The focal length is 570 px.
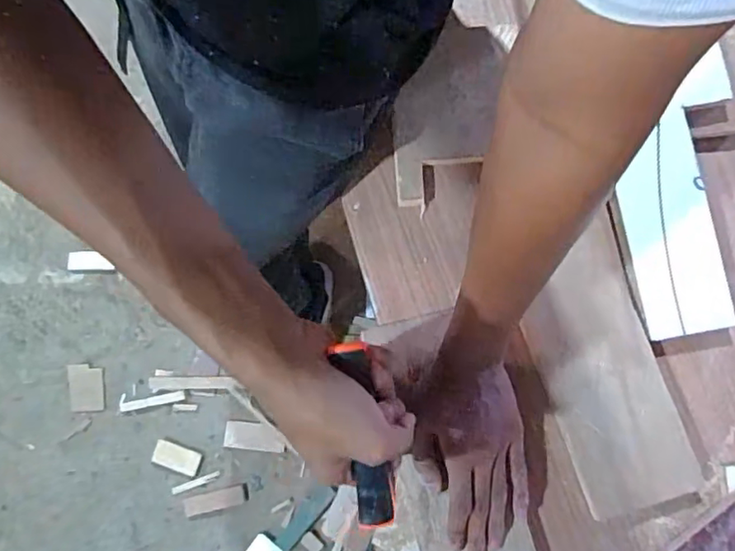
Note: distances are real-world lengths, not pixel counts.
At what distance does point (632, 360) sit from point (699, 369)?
71 mm

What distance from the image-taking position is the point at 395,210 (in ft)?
1.843

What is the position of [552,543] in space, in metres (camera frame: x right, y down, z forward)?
(0.162, 0.236, 0.486)

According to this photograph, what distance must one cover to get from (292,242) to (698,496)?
0.436 meters

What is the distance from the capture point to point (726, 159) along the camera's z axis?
572 mm

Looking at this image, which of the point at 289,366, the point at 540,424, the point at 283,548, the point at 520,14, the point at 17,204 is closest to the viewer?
the point at 289,366

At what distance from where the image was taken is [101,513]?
1181mm

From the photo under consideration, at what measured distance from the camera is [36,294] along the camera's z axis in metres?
1.288

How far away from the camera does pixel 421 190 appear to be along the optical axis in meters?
0.555

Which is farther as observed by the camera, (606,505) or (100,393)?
(100,393)

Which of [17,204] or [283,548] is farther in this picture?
[17,204]

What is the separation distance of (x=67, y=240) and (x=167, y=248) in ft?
3.979

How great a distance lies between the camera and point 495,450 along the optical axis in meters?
0.468

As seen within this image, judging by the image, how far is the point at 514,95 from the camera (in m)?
0.284

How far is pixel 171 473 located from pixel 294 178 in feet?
2.944

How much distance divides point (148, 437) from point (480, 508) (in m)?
0.956

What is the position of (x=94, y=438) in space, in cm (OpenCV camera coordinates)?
(-60.1, 35.9, 121.4)

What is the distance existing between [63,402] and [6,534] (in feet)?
0.985

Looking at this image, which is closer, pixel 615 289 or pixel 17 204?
pixel 615 289

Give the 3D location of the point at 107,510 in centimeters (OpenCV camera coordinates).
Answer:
(-56.2, 50.8, 118.3)

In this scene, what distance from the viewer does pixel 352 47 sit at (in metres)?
0.421

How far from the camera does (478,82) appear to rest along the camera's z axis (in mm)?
585

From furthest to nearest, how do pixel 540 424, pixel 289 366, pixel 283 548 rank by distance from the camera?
pixel 283 548 > pixel 540 424 > pixel 289 366
